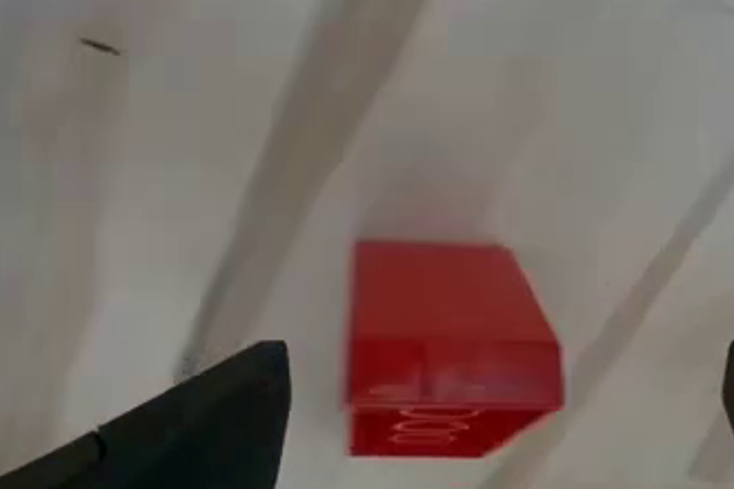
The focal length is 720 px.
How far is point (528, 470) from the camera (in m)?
0.174
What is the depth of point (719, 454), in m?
0.178
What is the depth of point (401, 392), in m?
0.103
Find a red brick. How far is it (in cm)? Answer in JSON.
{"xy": [448, 350], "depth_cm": 10.6}
